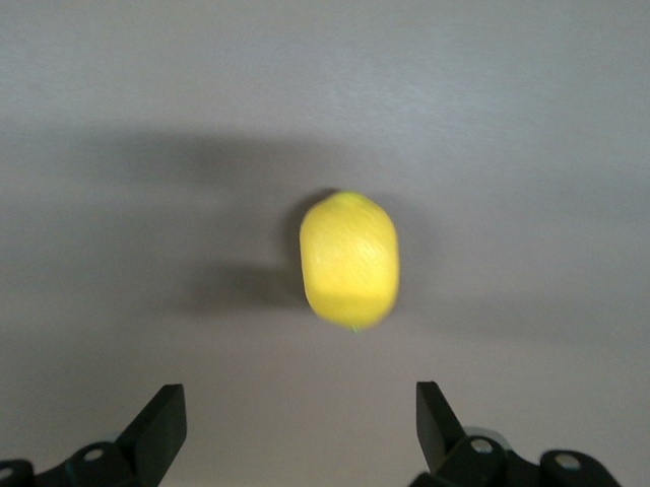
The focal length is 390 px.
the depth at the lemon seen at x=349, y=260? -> Approximately 20.6 cm
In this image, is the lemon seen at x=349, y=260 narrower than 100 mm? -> Yes
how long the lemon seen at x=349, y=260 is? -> Approximately 8.1 cm
